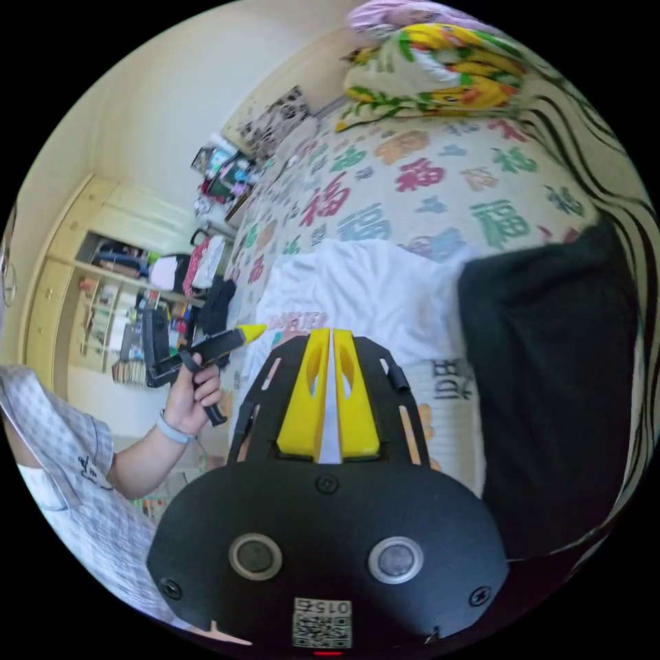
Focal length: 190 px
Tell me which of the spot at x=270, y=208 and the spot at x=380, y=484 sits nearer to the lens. It's the spot at x=380, y=484.
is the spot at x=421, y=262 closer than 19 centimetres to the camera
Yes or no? no
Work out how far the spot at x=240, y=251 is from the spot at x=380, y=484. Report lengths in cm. About 130.1 centimetres.
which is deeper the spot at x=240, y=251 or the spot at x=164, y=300 The spot at x=164, y=300 is the more distant one.
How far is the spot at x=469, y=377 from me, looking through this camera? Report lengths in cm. The spot at x=469, y=377 sits about 23.3 centimetres away.
